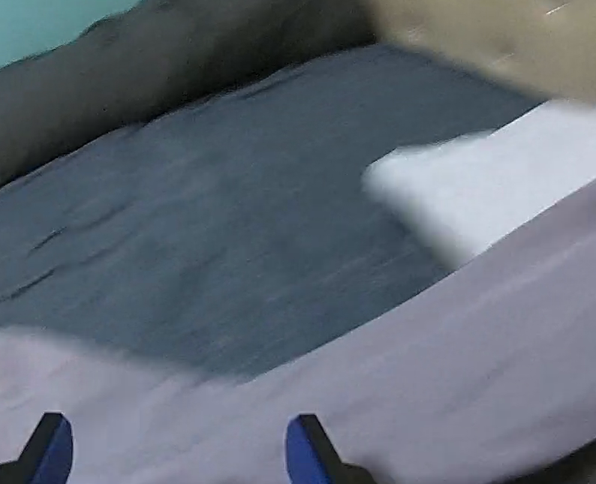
The spot at pixel x=149, y=110 appears at a camera distance of 73 cm.
The front-to-back separation from the spot at pixel x=495, y=223 back to the spot at pixel x=474, y=155 is 8 cm.
distance from the spot at pixel x=495, y=223 to the spot at pixel x=474, y=155 is roughly 10 cm
Between the spot at pixel x=164, y=1 and the spot at pixel x=231, y=370, the one lying at greater depth is the spot at pixel x=164, y=1.
Seen from the camera, the spot at pixel x=436, y=107 lies at a depth of 57 cm.
Measured point to point, the spot at pixel x=231, y=370 and the spot at pixel x=436, y=107 are 43 cm apart.
